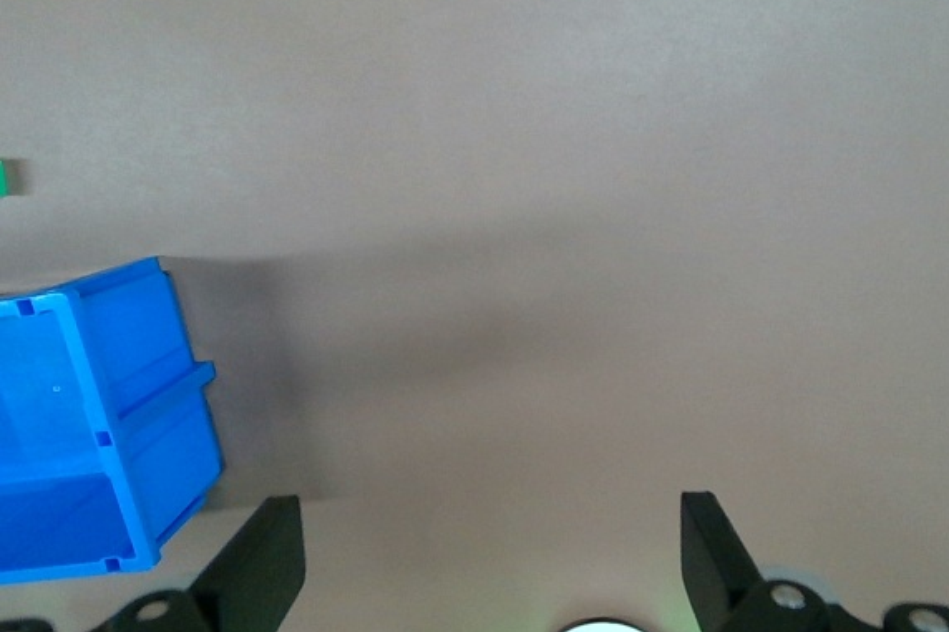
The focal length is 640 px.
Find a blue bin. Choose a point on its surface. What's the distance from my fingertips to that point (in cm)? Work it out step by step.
Where the fingertips would meet: at (492, 503), depth ≈ 16.4 cm
Blue bin: at (108, 442), depth ≈ 51.7 cm
Forward = object depth - fingertip depth = 51.7 - 16.4 = 35.3 cm
Right of the fingertips ≈ -33.6 cm
Down from the fingertips ≈ 8.1 cm
Distance = √(forward² + right² + down²) = √(35.3² + (-33.6)² + 8.1²) = 49.4 cm
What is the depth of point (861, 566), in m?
0.661
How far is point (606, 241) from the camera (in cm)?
60.4
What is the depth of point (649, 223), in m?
0.597
